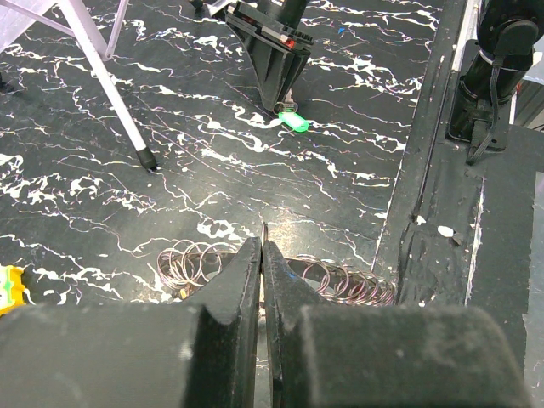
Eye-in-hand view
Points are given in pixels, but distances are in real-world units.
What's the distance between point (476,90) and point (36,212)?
approx. 59.2 centimeters
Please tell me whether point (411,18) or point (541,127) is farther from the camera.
point (411,18)
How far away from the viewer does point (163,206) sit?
approx. 41.2 centimeters
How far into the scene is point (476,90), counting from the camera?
approx. 43.0 centimeters
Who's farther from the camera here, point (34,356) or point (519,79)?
point (519,79)
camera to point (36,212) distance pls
approx. 42.2 centimeters
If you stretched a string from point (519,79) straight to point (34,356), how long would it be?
approx. 52.4 centimeters
